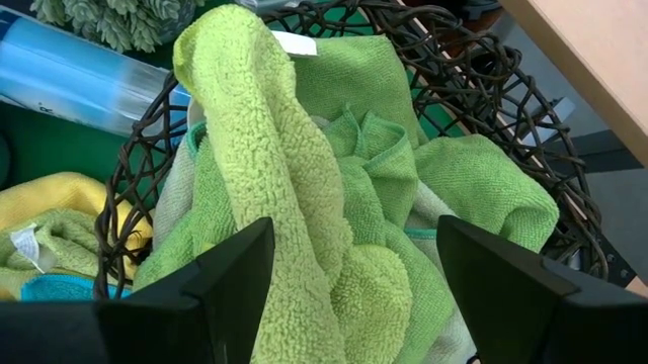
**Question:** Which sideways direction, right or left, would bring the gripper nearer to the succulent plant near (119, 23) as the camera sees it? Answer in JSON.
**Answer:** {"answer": "left"}

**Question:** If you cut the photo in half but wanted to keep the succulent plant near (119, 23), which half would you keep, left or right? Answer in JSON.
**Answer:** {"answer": "left"}

